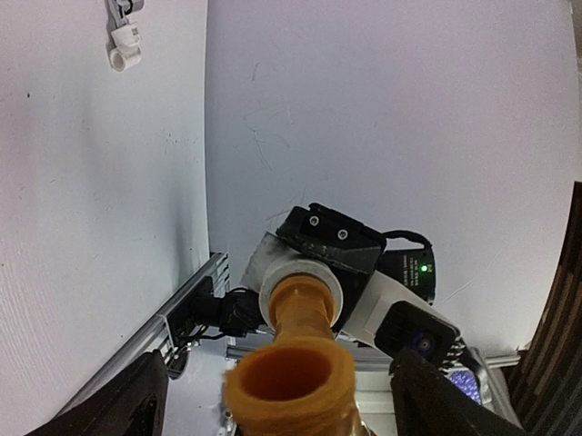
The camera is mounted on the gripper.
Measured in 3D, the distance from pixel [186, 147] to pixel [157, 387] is 56.3 cm.
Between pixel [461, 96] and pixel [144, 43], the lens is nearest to pixel [144, 43].
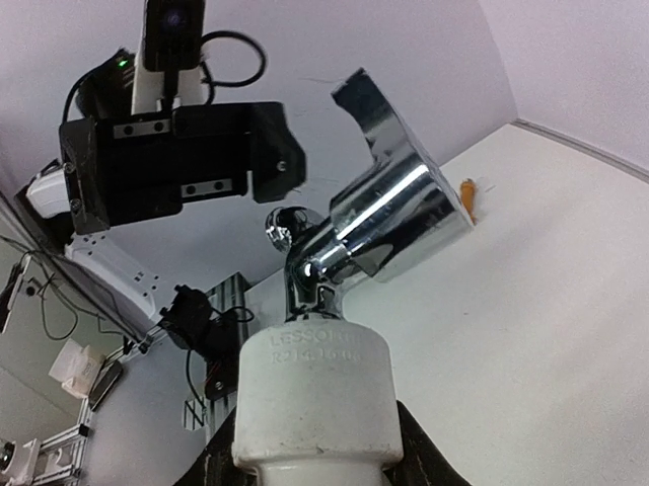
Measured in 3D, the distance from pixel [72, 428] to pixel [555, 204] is 113.9 cm.
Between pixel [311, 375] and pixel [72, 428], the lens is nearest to pixel [311, 375].
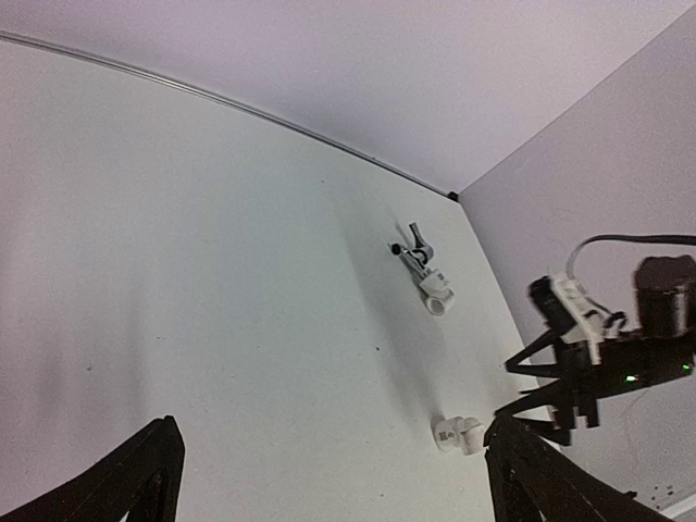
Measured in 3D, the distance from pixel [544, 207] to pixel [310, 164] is 55.2 cm.
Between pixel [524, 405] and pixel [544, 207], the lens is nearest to pixel [524, 405].
